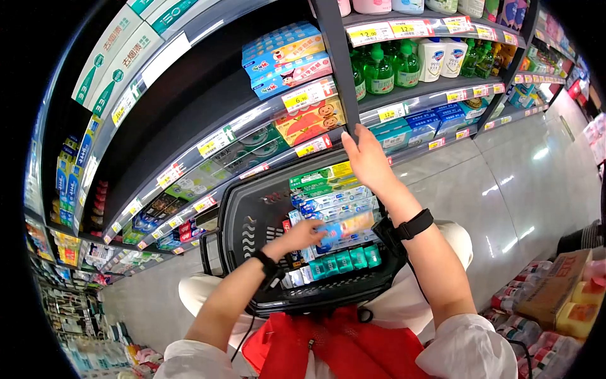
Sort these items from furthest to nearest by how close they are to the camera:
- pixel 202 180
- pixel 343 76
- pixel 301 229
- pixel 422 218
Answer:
pixel 202 180 > pixel 301 229 > pixel 343 76 > pixel 422 218

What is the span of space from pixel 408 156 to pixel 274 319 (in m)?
0.76

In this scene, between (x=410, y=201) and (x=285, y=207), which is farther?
(x=285, y=207)

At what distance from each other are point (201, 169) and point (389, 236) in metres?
0.48

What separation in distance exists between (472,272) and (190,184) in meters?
1.25

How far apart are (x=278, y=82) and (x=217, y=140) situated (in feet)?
0.58

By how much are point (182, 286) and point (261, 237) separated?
347 millimetres

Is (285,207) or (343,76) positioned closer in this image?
(343,76)

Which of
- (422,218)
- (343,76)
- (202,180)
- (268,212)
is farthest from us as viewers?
(268,212)

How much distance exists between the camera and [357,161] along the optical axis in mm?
287

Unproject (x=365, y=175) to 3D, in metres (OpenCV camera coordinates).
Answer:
(0.066, -0.041, 0.280)

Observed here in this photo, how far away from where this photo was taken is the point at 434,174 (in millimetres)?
796

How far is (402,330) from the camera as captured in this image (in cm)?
29.0

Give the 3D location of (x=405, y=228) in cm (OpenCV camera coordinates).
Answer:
(12.0, 3.5, 25.8)

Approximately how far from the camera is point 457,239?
269 millimetres

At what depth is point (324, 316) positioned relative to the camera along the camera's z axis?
42.3 centimetres

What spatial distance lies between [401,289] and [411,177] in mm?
628

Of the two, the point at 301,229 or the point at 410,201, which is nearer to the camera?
the point at 410,201

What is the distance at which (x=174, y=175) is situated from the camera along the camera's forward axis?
1.233ft

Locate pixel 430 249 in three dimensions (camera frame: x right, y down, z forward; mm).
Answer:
(156, 65, 241)

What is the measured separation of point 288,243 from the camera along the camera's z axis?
0.42 m

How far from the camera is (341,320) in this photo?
1.275 feet

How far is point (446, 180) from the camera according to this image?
30.74 inches
